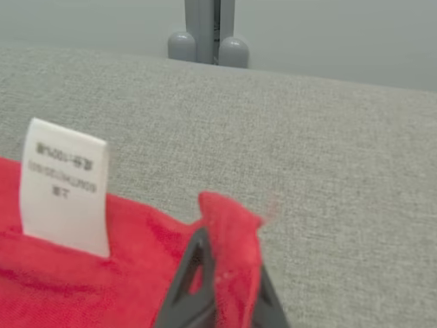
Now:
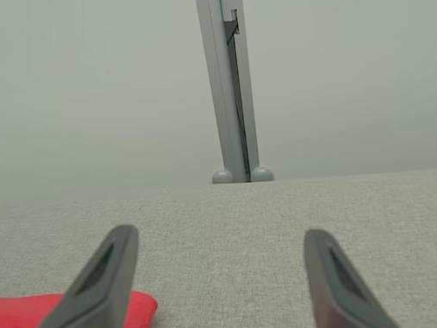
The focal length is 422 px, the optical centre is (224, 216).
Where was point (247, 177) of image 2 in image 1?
[214, 48]
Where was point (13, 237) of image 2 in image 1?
out of view
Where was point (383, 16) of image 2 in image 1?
out of view
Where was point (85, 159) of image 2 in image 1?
out of view
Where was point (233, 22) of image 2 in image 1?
out of view
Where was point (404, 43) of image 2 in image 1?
out of view
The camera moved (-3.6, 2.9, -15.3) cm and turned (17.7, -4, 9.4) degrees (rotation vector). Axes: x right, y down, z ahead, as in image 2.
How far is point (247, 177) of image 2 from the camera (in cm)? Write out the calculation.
Same point in image 1: (214, 48)
Lens distortion: small
With the camera's turn undone = (214, 48) rotated by (-17.7, 4, -9.4) degrees = (228, 187)
Shift in x = 228 - 247 = -19 px
Pixels from centre = 228 - 224 = 4 px
Depth = (focal length * move right - pixels from centre * move ahead) / shift = (422 * (-3.6) - 4 * (-15.3)) / (-19) = (-1519.2 - (-61.2)) / (-19) = -1458 / (-19) = 76.7 cm
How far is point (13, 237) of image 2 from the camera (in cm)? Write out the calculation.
Same point in image 1: out of view, so can't triangulate
Depth by eye: about 41.2 cm
